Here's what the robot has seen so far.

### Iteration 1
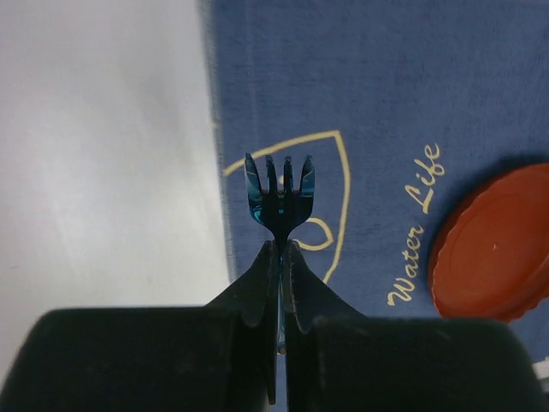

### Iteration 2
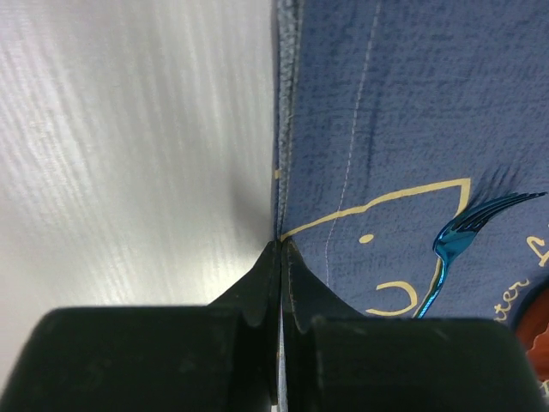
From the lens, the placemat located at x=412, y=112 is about 11 cm away.
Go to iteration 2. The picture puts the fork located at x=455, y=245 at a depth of 17 cm.
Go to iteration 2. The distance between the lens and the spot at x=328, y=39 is 10 cm.
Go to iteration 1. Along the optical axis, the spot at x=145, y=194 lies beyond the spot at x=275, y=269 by 11 cm.
